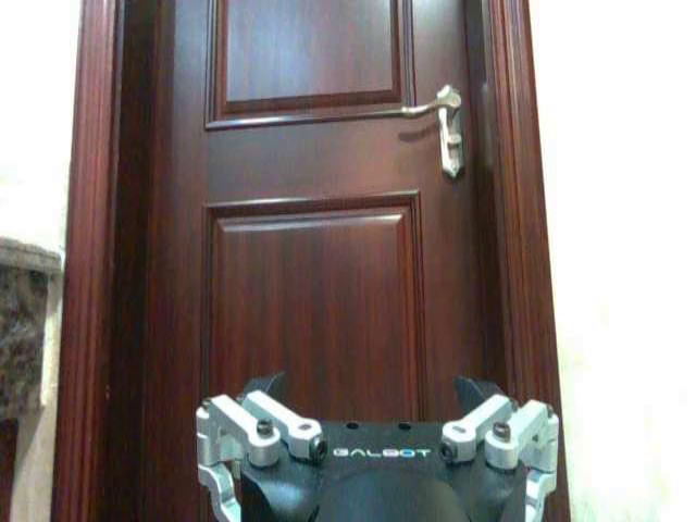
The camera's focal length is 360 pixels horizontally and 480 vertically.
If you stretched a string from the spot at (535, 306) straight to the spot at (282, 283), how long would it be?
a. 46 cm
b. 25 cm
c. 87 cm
a
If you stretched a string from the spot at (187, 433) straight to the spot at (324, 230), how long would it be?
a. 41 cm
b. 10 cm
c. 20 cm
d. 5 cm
a
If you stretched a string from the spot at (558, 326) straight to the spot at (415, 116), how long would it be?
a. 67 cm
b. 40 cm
b
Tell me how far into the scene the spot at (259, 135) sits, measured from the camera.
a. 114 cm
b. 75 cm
b
